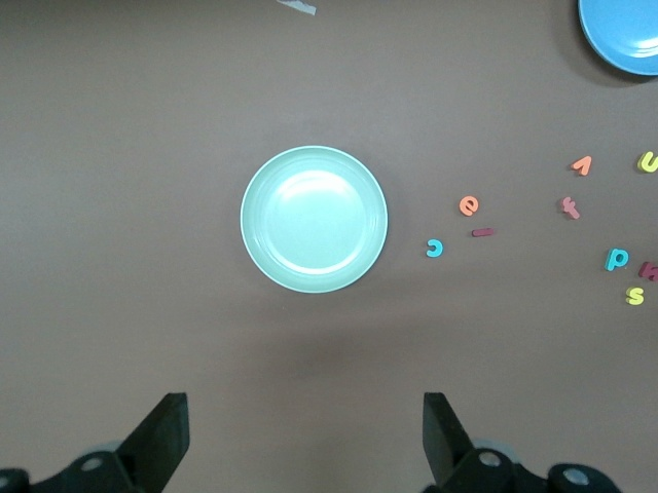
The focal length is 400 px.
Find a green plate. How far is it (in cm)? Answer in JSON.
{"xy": [314, 218], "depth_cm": 55.2}
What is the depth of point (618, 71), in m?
0.53
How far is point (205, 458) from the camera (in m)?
0.60
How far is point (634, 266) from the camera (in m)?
0.56
